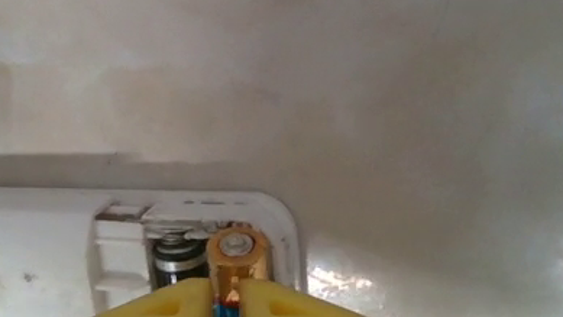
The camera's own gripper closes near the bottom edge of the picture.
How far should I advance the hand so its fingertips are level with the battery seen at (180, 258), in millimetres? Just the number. 11
